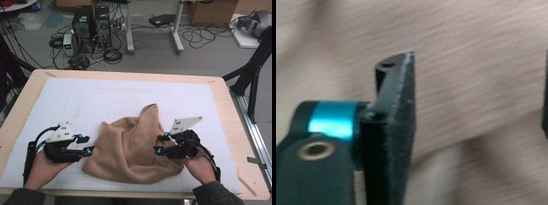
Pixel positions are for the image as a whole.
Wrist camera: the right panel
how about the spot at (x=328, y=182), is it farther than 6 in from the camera no
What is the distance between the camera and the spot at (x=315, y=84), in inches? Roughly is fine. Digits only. 8
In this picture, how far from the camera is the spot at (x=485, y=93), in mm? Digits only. 186
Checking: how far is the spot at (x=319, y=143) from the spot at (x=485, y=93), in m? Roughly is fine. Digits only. 0.12
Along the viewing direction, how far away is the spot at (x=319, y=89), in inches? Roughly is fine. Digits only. 8
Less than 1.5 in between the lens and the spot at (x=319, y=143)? no
